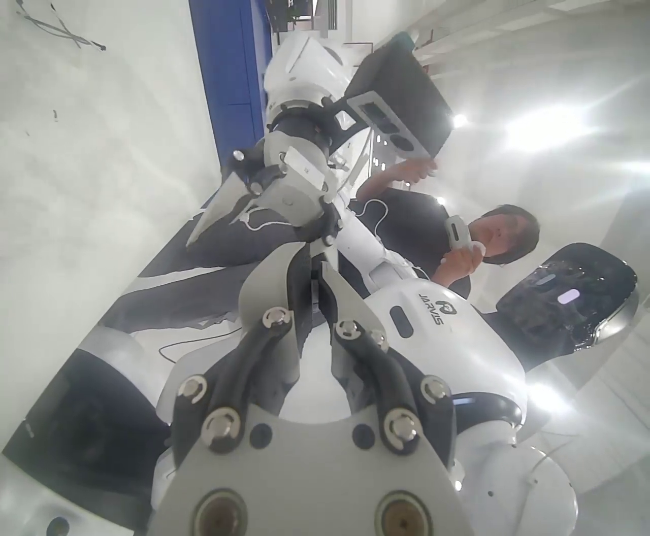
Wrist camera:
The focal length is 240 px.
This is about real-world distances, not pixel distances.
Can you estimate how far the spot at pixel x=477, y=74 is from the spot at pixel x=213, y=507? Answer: 781.0 centimeters
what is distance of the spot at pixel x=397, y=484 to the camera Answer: 4.9 centimeters
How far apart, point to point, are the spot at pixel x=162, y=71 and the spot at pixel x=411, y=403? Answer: 62.7 centimeters
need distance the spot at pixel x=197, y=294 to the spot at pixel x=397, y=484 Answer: 90.6 centimeters
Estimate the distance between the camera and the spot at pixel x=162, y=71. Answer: 42.8 centimeters
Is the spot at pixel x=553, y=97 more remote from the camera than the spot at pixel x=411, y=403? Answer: yes
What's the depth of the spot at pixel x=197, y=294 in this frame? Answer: 84.6 centimeters
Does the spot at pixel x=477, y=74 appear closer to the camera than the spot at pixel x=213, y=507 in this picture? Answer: no
